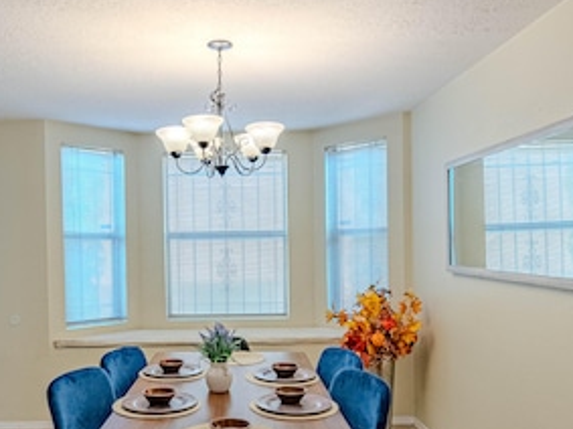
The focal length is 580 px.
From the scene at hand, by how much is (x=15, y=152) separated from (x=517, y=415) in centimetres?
388

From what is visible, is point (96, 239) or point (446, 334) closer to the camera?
point (446, 334)

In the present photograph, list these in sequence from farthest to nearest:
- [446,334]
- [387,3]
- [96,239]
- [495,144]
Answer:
[96,239]
[446,334]
[495,144]
[387,3]

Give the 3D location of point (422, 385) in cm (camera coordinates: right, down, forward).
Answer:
(101, 131, 445)

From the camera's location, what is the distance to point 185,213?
17.0ft

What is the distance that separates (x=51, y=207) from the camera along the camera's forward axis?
14.6 ft

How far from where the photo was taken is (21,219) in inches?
172

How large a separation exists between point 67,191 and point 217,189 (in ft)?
4.24

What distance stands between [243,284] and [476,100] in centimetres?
257

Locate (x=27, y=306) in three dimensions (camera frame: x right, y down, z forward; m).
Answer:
(-2.04, 0.73, 4.34)

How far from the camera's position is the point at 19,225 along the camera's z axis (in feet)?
14.4

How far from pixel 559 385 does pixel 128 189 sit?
146 inches

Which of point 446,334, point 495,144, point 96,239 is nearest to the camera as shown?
point 495,144

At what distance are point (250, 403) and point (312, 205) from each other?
113 inches

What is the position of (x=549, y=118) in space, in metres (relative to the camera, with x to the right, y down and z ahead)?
(1.14, -0.41, 2.73)

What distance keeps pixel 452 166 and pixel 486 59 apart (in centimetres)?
71

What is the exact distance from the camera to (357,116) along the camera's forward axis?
187 inches

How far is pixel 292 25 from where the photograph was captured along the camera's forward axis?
8.91 ft

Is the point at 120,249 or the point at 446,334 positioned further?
the point at 120,249

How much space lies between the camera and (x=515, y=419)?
117 inches

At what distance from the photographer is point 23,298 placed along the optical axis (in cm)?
434

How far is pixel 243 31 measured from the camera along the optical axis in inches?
108
